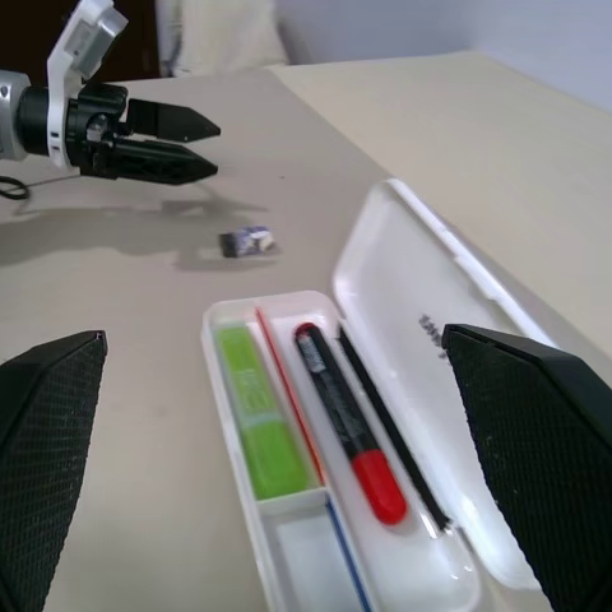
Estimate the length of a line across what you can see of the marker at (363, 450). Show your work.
Physical span ≈ 12.3 cm
Edges: (305, 324), (397, 523)
Span in the image = √((397 − 305)² + (523 − 324)²) = 219 px
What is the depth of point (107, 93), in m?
0.371
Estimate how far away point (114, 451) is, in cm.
26.4
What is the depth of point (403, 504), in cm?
23.2
